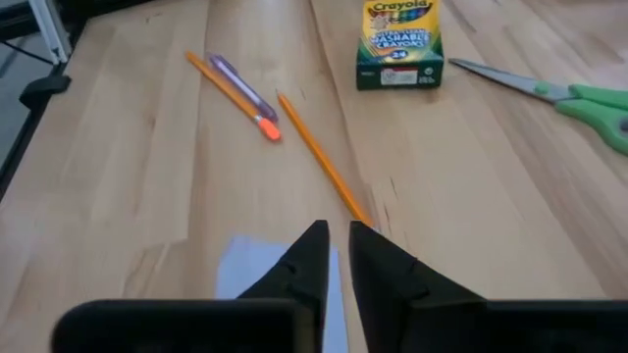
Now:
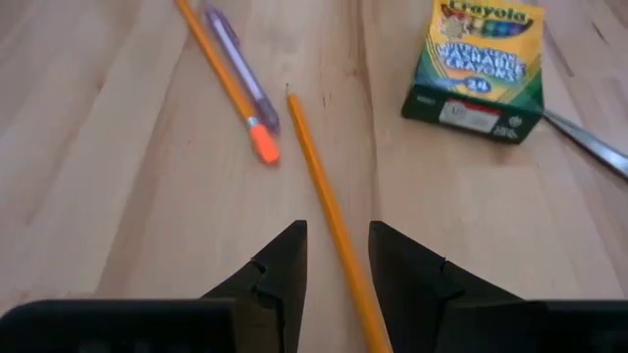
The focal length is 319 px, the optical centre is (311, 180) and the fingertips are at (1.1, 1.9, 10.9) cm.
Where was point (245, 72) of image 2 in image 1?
[246, 88]
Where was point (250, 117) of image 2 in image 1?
[256, 115]
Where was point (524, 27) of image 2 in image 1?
[427, 9]
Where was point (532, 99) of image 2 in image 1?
[435, 53]
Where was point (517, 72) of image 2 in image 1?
[426, 39]
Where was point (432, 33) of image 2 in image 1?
[364, 30]
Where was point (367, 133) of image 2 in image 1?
[336, 107]
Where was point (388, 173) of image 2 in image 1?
[355, 127]
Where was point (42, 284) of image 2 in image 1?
[153, 243]
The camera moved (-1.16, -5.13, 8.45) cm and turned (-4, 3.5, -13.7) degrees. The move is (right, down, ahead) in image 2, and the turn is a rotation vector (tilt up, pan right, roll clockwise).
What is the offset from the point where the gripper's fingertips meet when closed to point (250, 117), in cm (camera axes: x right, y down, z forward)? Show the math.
In image 1: (256, 115)
Lens distortion: small
Corrected for the turn = (256, 115) rotated by (4, -3.5, 13.7) degrees = (255, 77)
Disparity in y = 77 - 117 = -40 px
Pixels from centre = 77 - 180 = -103 px
Depth = (focal length * move down - pixels from centre * move ahead) / disparity = (319 * (-5.13) - (-103) * 8.45) / (-40) = (-1636.47 - (-870.35)) / (-40) = -766.12 / (-40) = 19.2 cm
Right of the camera = (x - centre x) * depth / focal length = (250 - 311) * 19.2 / 319 = -3.7 cm
Down from the camera = (y - centre y) * depth / focal length = (117 - 180) * 19.2 / 319 = -3.8 cm
Offset = (right, down, depth) - fingertips = (-3.7, -3.8, 19.2) - (1.1, 1.9, 10.9) = (-4.8, -5.7, 8.3) cm
Between the fingers? no
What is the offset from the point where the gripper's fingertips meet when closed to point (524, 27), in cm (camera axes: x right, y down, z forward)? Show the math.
In image 1: (427, 9)
Lens distortion: small
Corrected for the turn = (427, 9) rotated by (4, -3.5, 13.7) degrees = (449, 15)
Disparity in x = 449 - 524 = -75 px
Pixels from centre = 449 - 311 = 138 px
Depth = (focal length * move right - pixels from centre * move ahead) / disparity = (319 * (-1.16) - 138 * 8.45) / (-75) = (-370.04 - 1166.1) / (-75) = -1536.14 / (-75) = 20.5 cm
Right of the camera ≈ 13.9 cm
Down from the camera ≈ -9.9 cm
Offset = (right, down, depth) - fingertips = (13.9, -9.9, 20.5) - (1.1, 1.9, 10.9) = (12.8, -11.8, 9.6) cm
Between the fingers? no
